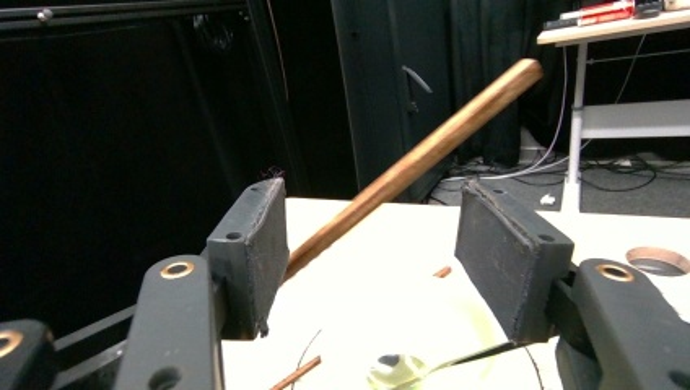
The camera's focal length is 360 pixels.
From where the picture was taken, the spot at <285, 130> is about 1.465 m away.
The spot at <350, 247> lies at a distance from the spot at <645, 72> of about 1.750 m.
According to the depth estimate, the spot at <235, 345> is 0.368 m from the camera.
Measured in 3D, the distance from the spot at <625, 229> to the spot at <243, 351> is 0.438 m.
